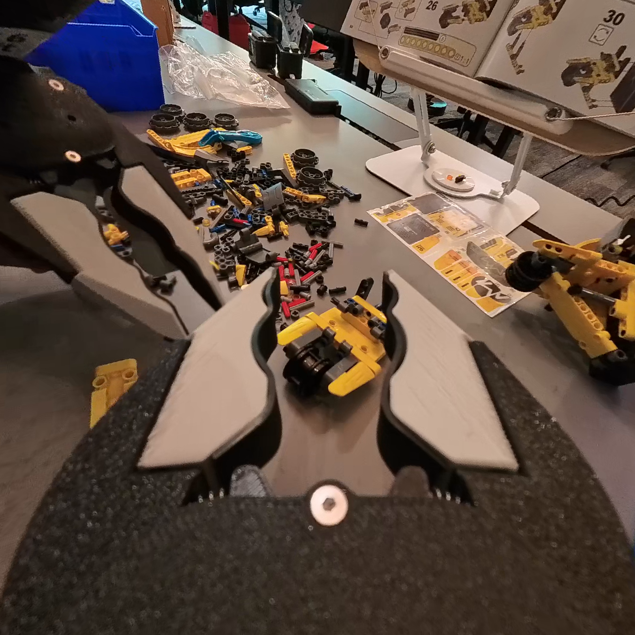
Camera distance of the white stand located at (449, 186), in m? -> 0.426 metres
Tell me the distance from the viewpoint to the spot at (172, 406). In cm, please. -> 7.6 centimetres
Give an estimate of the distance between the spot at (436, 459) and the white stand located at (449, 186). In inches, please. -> 17.7 inches
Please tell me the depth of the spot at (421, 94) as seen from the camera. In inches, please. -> 15.0 inches
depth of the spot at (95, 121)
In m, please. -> 0.179 metres
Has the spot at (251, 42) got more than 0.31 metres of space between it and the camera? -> yes
